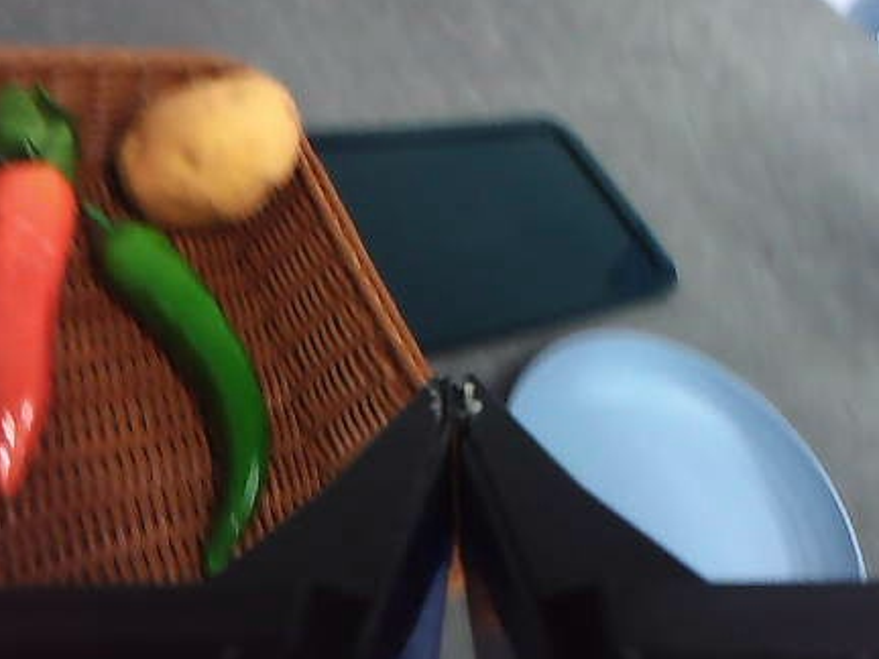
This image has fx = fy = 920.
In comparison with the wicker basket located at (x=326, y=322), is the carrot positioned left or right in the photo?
left
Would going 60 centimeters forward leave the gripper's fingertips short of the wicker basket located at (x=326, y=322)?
no
